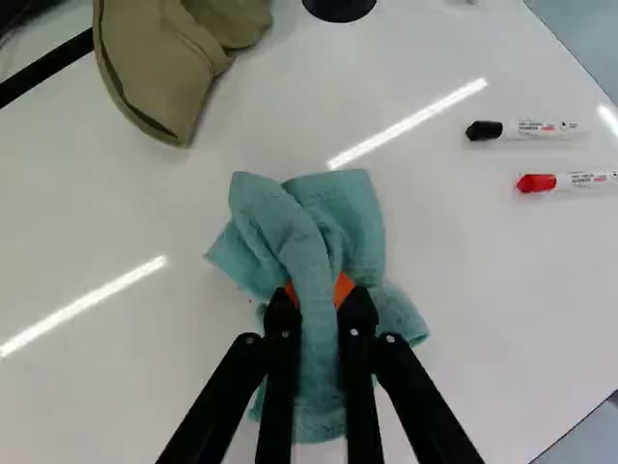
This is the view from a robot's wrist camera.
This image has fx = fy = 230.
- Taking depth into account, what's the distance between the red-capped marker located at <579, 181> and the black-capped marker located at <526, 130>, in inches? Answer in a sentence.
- A string stretched from the red-capped marker located at <579, 181> to the black-capped marker located at <526, 130> would measure 2.8 inches.
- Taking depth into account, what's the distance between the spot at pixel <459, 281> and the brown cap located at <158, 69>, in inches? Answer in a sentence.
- A string stretched from the spot at pixel <459, 281> to the brown cap located at <158, 69> would measure 13.8 inches.
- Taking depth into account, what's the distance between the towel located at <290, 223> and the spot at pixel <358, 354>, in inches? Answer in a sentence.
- A string stretched from the towel located at <290, 223> to the spot at pixel <358, 354> would measure 3.0 inches.
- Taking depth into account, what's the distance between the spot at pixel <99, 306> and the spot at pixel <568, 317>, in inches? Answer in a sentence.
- A string stretched from the spot at pixel <99, 306> to the spot at pixel <568, 317> would measure 17.3 inches.
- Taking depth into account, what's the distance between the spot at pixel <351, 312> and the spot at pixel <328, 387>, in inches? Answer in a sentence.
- A string stretched from the spot at pixel <351, 312> to the spot at pixel <328, 387> would measure 1.4 inches.
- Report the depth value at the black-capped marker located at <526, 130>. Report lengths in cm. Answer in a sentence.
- In this image, the depth of the black-capped marker located at <526, 130> is roughly 22.4 centimeters.
